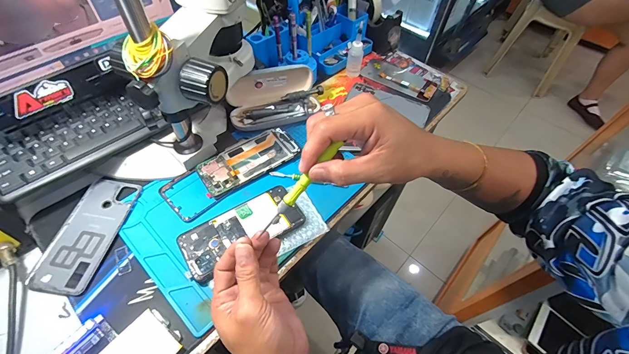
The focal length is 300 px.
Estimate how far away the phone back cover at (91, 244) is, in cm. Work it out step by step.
Opposite edges: (121, 181), (50, 293)
True size across the view ≈ 17.9 cm
Size in the image = √((121 − 50)² + (293 − 181)²) = 133 px
Distance = focal length × true size / size in the image = 300 × 17.9 / 133 = 40.4 cm
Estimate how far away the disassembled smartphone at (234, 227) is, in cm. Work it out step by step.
Opposite edges: (189, 273), (297, 205)
True size across the view ≈ 17.6 cm
Size in the image = √((297 − 189)² + (273 − 205)²) = 128 px
Distance = focal length × true size / size in the image = 300 × 17.6 / 128 = 41.2 cm
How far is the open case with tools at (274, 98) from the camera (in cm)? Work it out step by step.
Opposite edges: (228, 104), (323, 88)
True size across the view ≈ 16.9 cm
Size in the image = √((323 − 228)² + (104 − 88)²) = 96 px
Distance = focal length × true size / size in the image = 300 × 16.9 / 96 = 52.8 cm
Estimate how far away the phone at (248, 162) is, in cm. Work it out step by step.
Opposite edges: (203, 183), (291, 137)
True size across the view ≈ 16.2 cm
Size in the image = √((291 − 203)² + (183 − 137)²) = 99 px
Distance = focal length × true size / size in the image = 300 × 16.2 / 99 = 49.1 cm
